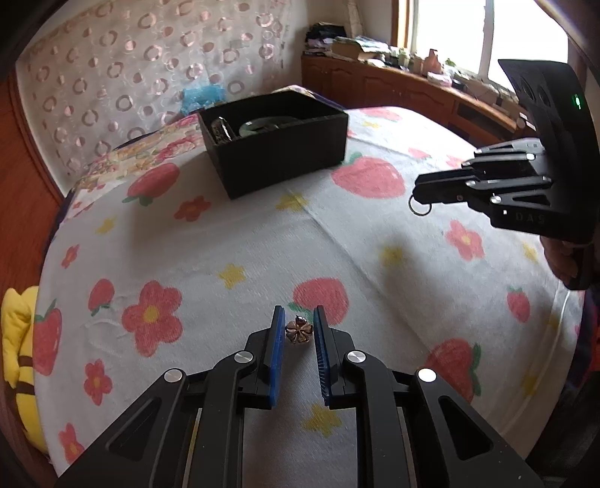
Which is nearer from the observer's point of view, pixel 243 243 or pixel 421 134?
pixel 243 243

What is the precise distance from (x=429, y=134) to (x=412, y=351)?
34.0 centimetres

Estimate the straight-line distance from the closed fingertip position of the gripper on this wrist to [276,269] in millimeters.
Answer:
37

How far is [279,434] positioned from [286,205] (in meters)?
0.166

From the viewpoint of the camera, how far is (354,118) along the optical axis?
0.313 metres

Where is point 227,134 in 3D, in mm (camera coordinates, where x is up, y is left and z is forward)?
(110, 66, 182)

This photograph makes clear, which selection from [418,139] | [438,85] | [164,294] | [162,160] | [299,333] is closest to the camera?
[299,333]

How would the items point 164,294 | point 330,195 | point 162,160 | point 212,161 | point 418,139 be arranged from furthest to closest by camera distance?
point 162,160 → point 418,139 → point 212,161 → point 330,195 → point 164,294

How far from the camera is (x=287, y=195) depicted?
19.8cm

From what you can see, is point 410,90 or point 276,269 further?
point 410,90

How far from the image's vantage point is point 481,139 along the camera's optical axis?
2.678 ft

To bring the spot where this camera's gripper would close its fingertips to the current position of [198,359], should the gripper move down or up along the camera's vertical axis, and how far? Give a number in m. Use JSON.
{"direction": "down", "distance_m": 0.027}

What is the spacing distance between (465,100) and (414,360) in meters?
1.355

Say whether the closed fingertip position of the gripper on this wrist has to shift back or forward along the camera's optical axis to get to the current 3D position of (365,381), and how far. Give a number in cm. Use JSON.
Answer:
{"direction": "back", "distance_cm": 6.6}

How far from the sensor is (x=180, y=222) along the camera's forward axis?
184 mm

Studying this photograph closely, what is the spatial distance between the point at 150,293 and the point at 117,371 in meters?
0.065

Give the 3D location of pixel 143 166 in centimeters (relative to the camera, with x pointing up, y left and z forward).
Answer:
(39.3, 69.0, 79.3)

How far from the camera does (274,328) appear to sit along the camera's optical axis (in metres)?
0.102

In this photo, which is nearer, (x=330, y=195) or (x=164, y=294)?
(x=164, y=294)

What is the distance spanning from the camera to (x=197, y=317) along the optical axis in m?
0.133

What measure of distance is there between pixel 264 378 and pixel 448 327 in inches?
4.75

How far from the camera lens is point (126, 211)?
0.200m

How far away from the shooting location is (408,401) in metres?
0.063

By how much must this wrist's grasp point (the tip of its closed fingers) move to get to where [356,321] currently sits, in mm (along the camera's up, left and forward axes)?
(-4, -34, 0)

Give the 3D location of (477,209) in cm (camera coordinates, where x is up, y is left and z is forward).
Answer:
(2.9, -11.5, 11.4)

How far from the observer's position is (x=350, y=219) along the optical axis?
0.587 feet

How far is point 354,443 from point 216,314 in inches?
4.37
